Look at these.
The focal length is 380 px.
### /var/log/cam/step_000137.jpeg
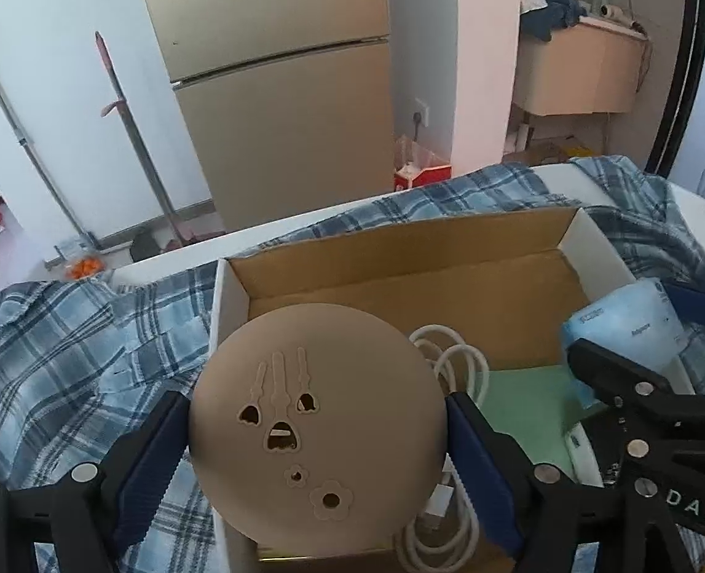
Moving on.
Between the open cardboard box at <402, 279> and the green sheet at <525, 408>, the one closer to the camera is the green sheet.
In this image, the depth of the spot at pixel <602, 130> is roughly 162.0 cm.
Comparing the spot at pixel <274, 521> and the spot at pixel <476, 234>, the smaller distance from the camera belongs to the spot at pixel <274, 521>.
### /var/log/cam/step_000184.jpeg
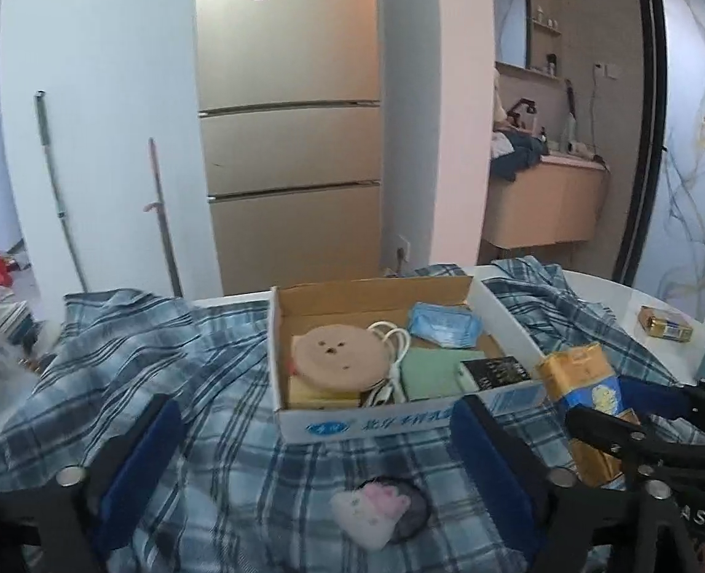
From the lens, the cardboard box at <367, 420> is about 26.8 cm away.
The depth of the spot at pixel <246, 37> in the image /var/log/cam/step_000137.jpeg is 66.7 cm.
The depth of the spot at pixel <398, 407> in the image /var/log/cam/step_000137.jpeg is 10.3 cm.
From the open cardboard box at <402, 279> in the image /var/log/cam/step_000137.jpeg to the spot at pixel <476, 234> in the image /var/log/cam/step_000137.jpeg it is 5.5 cm.
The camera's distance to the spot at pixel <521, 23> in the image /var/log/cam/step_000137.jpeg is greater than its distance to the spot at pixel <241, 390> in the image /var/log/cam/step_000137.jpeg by 81.4 cm.
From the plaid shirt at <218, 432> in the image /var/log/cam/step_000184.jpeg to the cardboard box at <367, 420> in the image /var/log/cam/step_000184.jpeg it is 11.9 cm.
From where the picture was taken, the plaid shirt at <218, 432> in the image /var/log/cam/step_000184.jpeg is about 27.2 cm away.
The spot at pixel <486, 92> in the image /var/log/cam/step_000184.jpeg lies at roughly 119.9 cm from the camera.
